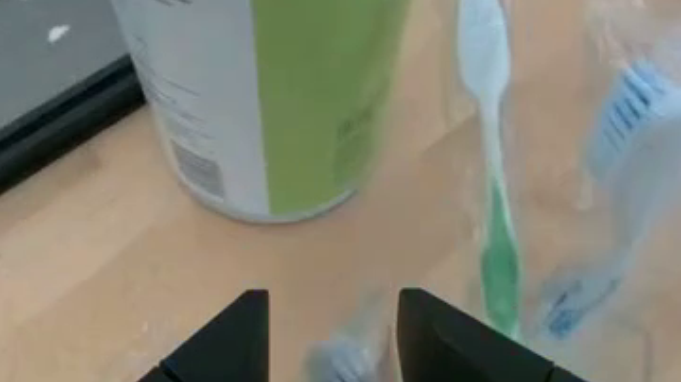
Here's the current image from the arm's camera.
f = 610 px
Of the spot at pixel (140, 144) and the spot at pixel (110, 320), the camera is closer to the spot at pixel (110, 320).
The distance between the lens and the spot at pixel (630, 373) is 0.269 m.
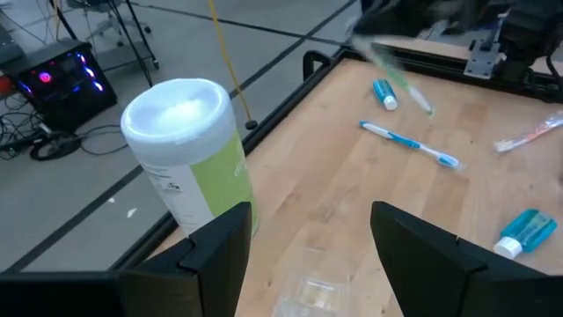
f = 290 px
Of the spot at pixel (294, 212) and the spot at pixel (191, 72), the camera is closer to the spot at pixel (294, 212).
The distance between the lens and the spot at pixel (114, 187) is 1.655 m.
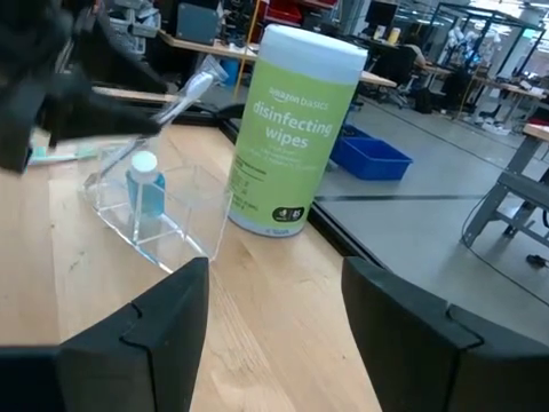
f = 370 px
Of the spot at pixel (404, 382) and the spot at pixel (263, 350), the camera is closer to the spot at pixel (404, 382).
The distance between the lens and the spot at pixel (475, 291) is 2.157 m.
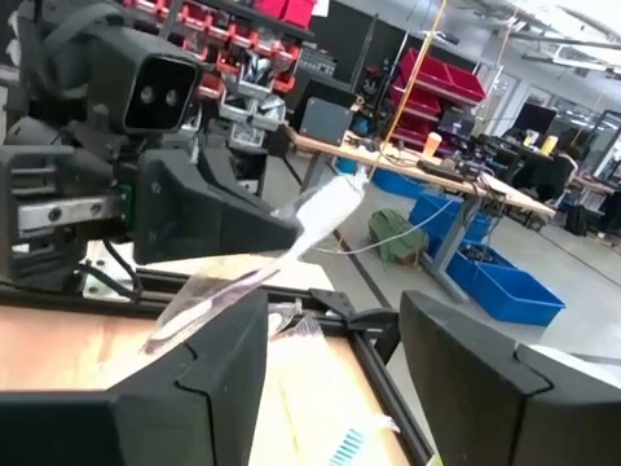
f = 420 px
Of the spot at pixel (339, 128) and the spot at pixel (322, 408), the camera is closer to the spot at pixel (322, 408).
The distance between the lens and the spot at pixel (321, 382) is 0.475 m.
